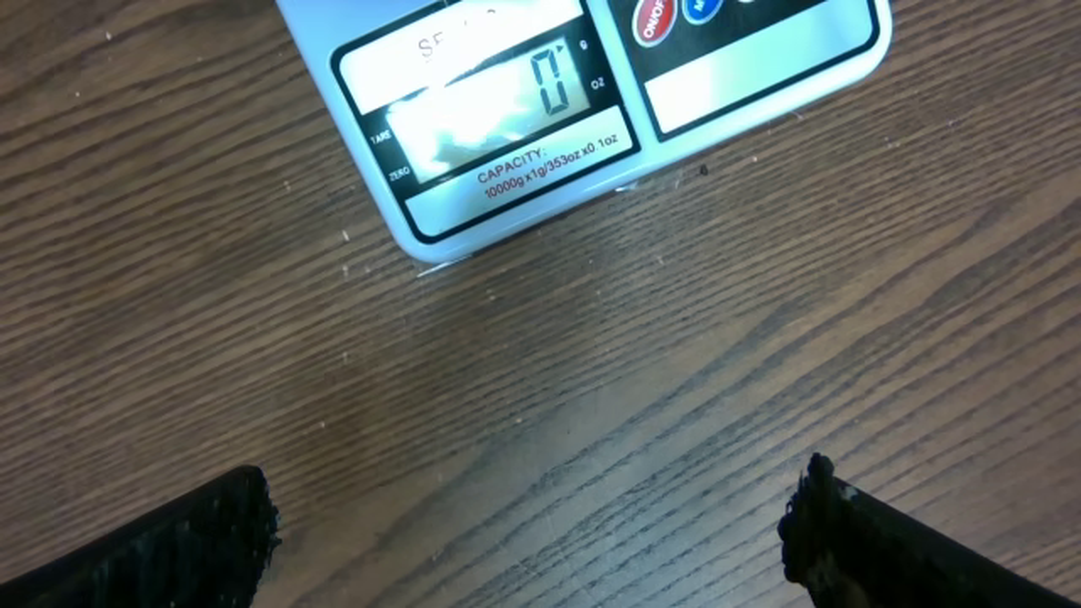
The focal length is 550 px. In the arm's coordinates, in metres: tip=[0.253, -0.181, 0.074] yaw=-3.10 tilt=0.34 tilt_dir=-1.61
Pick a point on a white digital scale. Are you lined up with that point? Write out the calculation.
White digital scale: at (512, 103)
Where the gripper would land: (531, 379)
Error right in the picture ≈ -0.007 m
Error up in the picture ≈ 0.080 m
Picture right, in the arm's axes = (cos(yaw), sin(yaw)) = (cos(-3.10), sin(-3.10)) = (-0.999, -0.042)
Picture up, in the arm's axes = (-sin(yaw), cos(yaw)) = (0.042, -0.999)
Move = error right × picture right + error up × picture up = -0.007 × (-0.999, -0.042) + 0.080 × (0.042, -0.999) = (0.010, -0.080) m
Goal = tip + move = (0.253, -0.181) + (0.010, -0.080) = (0.263, -0.261) m
Length of the move = √(0.010² + (-0.080)²) = 0.081 m
Lined up (within 0.02 m)? 0.081 ≥ 0.02, so no
